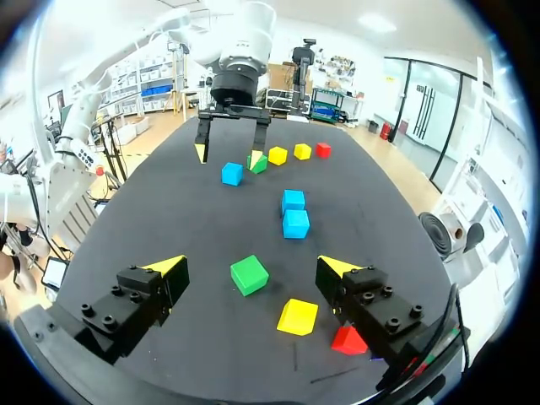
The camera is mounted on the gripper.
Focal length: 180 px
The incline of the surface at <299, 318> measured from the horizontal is 2 deg.
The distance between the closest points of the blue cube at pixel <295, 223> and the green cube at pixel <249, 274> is 66 mm.
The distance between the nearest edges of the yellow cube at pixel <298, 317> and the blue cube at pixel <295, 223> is 101 mm.
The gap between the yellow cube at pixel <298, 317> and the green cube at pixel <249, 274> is 33 mm.
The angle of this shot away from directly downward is 48 deg.
